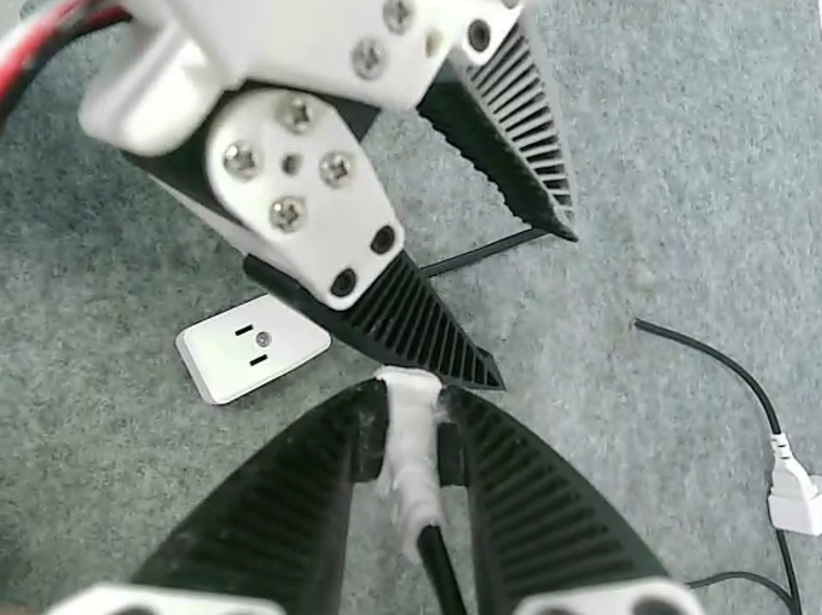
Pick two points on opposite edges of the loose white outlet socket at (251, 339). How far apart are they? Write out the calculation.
Real span ≈ 2.9 cm
Endpoints: (235, 308), (272, 381)
Span in the image = √((272 − 235)² + (381 − 308)²) = 82 px
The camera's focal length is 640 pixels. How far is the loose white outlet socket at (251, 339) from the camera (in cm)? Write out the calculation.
Distance = focal length × real span / span in the image = 640 × 2.9 / 82 = 22.6 cm
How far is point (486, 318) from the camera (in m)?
0.30
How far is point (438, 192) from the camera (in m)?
0.30
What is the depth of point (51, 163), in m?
0.22
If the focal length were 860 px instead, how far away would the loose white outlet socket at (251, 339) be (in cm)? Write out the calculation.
Distance = focal length × real span / span in the image = 860 × 2.9 / 82 = 30.4 cm
